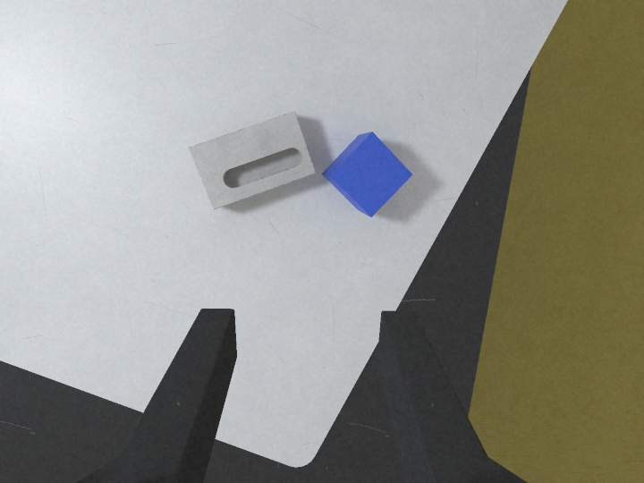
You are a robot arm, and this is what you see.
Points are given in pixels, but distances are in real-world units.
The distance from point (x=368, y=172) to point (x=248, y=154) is 7.4 cm.
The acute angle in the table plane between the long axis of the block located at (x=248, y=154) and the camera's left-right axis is 19 deg.
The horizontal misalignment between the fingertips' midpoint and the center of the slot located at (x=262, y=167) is 4.4 cm.
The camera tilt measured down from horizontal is 77 deg.
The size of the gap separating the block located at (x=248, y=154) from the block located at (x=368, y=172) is 0.6 cm.
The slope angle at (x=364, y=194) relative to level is 0 deg.
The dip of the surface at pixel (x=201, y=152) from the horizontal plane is 0 deg.
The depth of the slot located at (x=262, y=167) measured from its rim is 1.2 cm.
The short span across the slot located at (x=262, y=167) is 1.2 cm.
